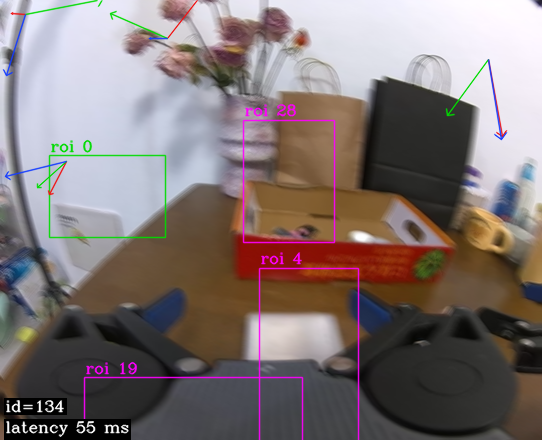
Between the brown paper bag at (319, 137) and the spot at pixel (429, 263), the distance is 37 centimetres.
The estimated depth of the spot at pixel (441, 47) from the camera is 46 centimetres.
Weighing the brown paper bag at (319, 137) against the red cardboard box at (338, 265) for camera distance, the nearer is the red cardboard box.
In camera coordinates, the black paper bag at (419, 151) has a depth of 50 centimetres.
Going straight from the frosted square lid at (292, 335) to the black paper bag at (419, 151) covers 50 centimetres.
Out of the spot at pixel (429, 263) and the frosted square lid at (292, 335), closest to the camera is the frosted square lid at (292, 335).
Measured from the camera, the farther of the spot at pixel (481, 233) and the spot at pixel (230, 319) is the spot at pixel (481, 233).
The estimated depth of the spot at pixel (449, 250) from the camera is 32 centimetres.
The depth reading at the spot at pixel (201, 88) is 62 centimetres.
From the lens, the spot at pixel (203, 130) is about 67 centimetres away.
